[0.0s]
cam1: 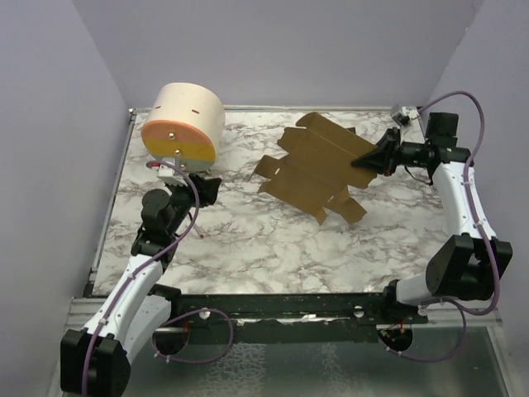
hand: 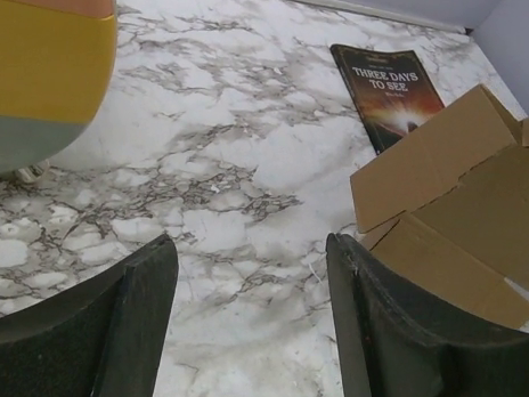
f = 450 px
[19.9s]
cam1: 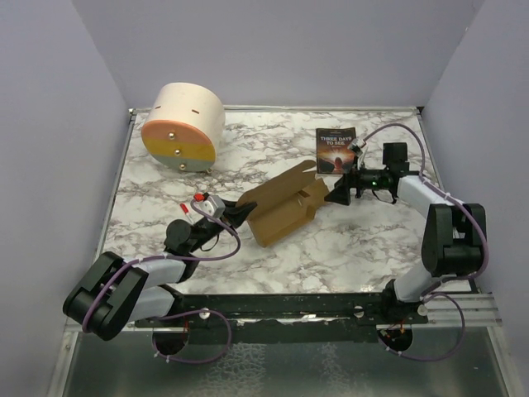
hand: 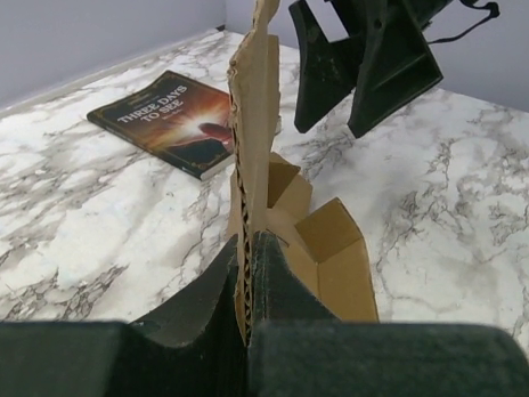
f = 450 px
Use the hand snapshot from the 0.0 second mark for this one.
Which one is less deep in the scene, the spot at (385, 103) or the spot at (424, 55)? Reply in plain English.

Of the spot at (385, 103) and the spot at (424, 55), nearest the camera position is the spot at (385, 103).

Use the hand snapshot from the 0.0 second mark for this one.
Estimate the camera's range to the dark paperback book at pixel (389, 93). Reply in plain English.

The dark paperback book at pixel (389, 93) is at a depth of 603 millimeters.

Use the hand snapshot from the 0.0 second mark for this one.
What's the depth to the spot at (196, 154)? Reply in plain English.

The camera sees the spot at (196, 154) at a depth of 424 millimeters.

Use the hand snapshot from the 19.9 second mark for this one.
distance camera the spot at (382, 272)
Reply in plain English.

The range from the camera to the spot at (382, 272) is 391 millimeters.

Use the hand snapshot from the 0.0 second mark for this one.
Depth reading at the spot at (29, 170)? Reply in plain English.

The camera is separated from the spot at (29, 170) by 328 millimeters.

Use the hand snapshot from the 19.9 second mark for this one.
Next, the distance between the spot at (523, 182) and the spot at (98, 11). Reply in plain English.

The straight-line distance between the spot at (523, 182) and the spot at (98, 11) is 641 millimeters.

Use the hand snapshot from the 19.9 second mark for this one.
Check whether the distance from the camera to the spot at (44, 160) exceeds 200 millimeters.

Yes

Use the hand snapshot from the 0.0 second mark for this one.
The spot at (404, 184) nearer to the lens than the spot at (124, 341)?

No

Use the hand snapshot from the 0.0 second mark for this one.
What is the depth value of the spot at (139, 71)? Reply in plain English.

The distance from the camera to the spot at (139, 71) comes out to 449 millimeters.

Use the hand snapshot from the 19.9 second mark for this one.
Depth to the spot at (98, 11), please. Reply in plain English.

The distance from the camera to the spot at (98, 11) comes out to 682 millimeters.

